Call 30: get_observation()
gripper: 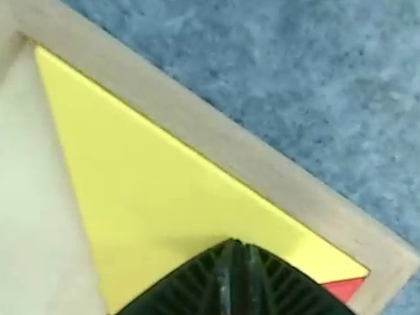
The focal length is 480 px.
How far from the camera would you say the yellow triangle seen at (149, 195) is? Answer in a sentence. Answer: It's 124 millimetres away.
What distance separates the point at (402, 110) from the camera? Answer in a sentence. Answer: I'd say 121 millimetres.
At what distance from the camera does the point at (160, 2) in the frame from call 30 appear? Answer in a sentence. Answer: It's 122 millimetres away.
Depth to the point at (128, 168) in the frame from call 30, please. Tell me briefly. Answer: 123 millimetres.
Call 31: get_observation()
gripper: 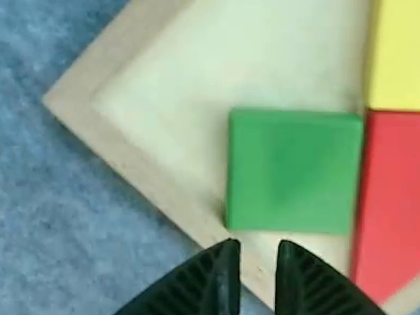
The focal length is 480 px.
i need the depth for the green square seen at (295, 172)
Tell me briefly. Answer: 135 millimetres.
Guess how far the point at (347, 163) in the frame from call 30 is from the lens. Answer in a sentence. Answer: The point at (347, 163) in the frame from call 30 sits about 126 millimetres away.
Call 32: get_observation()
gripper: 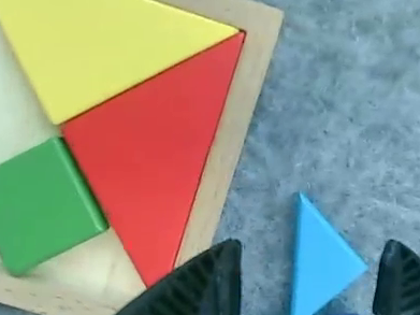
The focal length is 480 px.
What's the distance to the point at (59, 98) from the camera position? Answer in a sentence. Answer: It's about 171 millimetres away.
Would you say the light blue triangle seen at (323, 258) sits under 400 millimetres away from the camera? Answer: yes
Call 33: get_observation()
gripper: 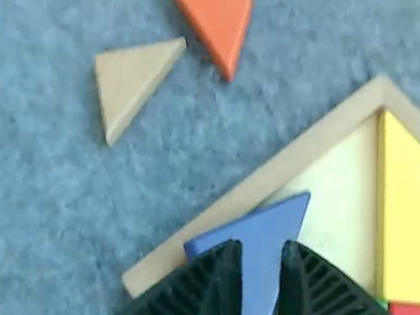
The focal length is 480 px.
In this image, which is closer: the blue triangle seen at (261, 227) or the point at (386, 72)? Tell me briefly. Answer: The blue triangle seen at (261, 227), it seems.
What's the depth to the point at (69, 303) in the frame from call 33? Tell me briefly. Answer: Around 170 millimetres.
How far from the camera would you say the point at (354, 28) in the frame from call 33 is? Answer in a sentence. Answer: It's about 207 millimetres away.
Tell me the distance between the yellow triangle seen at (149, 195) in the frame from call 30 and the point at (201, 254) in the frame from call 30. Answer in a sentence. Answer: The distance is about 21 millimetres.
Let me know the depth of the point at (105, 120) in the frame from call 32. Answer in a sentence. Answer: I'd estimate 170 millimetres.
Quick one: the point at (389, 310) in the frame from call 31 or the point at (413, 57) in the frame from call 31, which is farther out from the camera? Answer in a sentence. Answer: The farther one is the point at (389, 310) in the frame from call 31.
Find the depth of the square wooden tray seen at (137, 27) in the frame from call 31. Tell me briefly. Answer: About 131 millimetres from the camera.
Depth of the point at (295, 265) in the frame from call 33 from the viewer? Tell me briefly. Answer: Depth: 113 millimetres.
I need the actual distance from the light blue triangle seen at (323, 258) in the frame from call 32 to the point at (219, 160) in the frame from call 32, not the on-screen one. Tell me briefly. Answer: Around 49 millimetres, point to point.
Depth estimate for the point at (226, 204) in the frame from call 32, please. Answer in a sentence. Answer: It's about 176 millimetres away.
